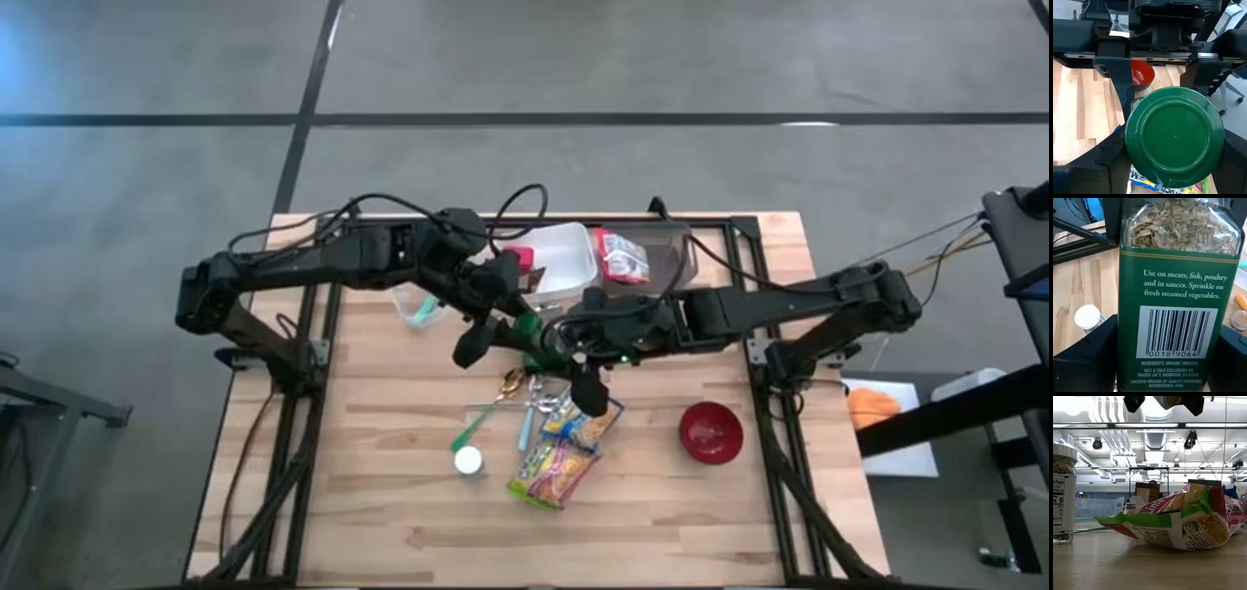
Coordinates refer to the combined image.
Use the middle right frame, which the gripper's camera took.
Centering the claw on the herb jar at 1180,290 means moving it zero centimetres right and three centimetres up.
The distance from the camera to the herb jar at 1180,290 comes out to six centimetres.
